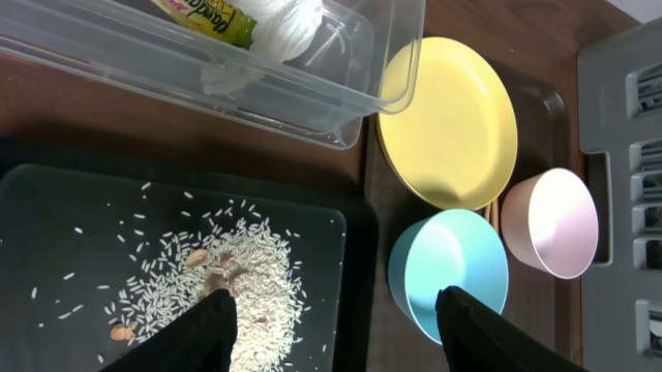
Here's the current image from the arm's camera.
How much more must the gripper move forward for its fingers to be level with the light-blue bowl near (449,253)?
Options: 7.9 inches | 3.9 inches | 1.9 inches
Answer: 7.9 inches
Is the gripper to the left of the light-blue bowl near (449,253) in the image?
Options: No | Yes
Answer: Yes
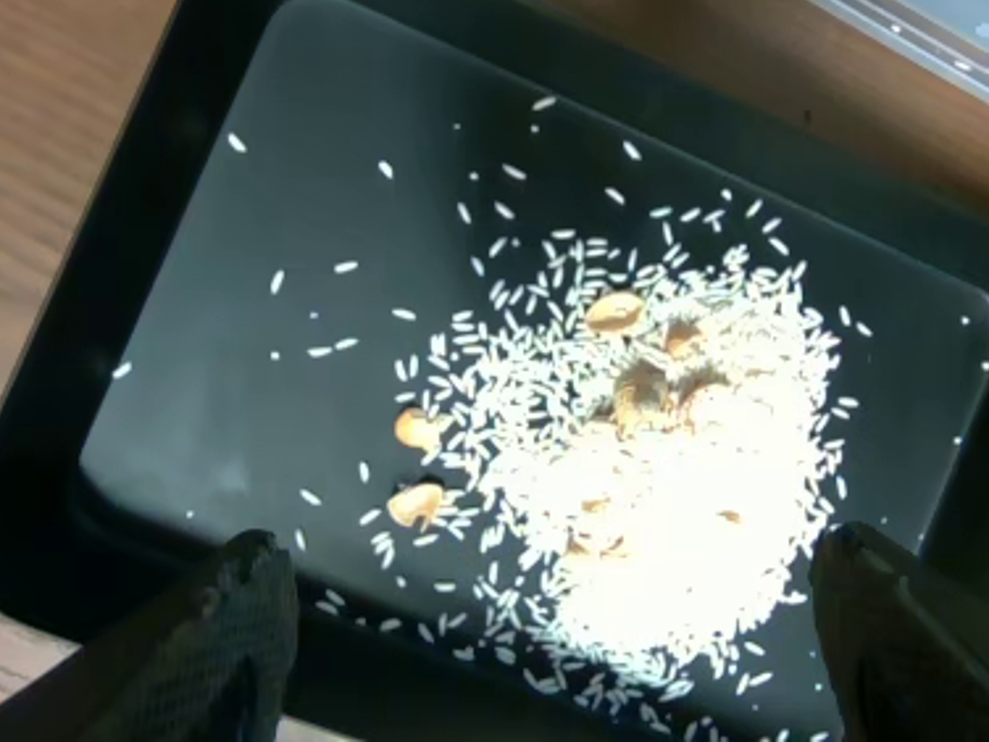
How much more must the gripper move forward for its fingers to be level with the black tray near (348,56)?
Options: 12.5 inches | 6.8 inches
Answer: 6.8 inches
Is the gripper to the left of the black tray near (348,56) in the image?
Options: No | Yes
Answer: No
